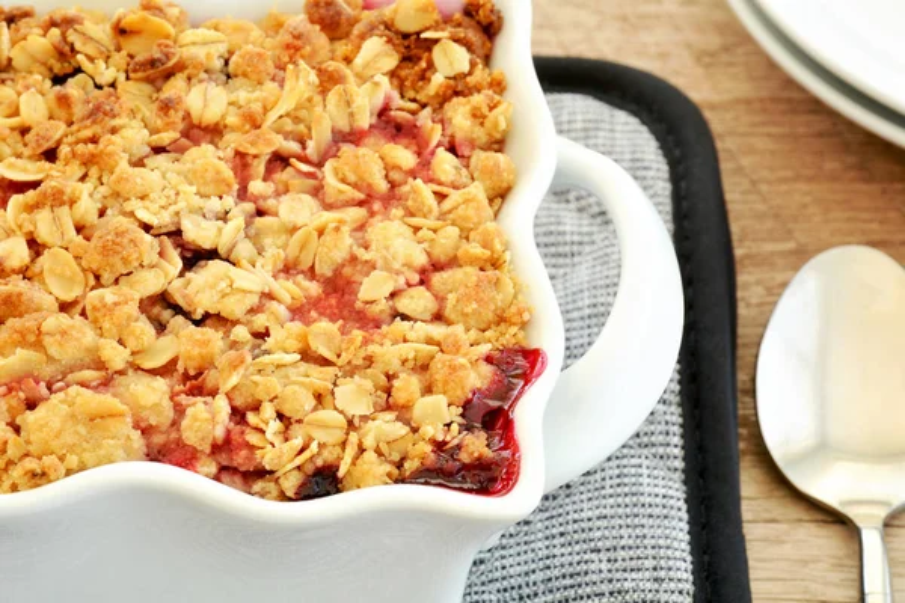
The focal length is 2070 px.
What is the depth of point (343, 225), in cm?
53.9
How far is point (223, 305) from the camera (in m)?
0.52
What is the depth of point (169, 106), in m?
0.56
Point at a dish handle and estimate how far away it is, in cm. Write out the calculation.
Position in the image: (625, 333)
Edge pixels: (598, 463), (631, 177)
Size in pixels = sqrt((631 - 598)^2 + (463 - 177)^2) = 288 px
Actual size: about 7.5 cm
Distance = focal length * actual size / size in pixels = 2070 * 7.5 / 288 = 53.9 cm
